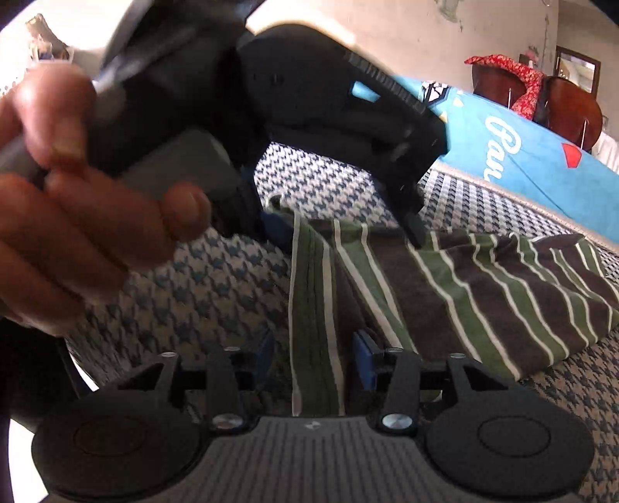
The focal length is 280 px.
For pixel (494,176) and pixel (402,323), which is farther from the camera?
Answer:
pixel (494,176)
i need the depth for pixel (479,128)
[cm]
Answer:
43.8 cm
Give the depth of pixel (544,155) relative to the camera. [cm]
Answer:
39.5 cm
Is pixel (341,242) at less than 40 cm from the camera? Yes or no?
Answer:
yes
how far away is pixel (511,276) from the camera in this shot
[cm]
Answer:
23.4 cm
